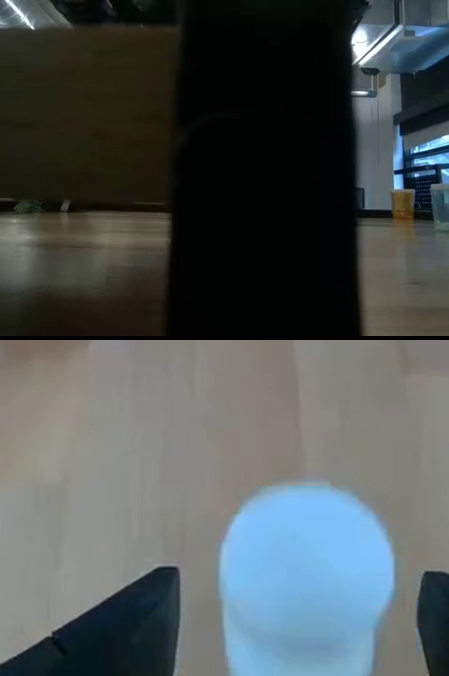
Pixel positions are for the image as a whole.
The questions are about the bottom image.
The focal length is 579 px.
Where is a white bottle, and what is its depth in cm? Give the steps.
Position in the image: (305, 593)
Opposite edges: (219, 597), (393, 597)
Apparent size = 393 - 219 = 174 px
True size ≈ 3.7 cm
Distance = focal length × true size / apparent size = 579 × 3.7 / 174 = 12.3 cm
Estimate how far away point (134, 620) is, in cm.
8.0
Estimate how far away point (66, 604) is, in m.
0.206
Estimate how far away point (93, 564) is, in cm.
21.3
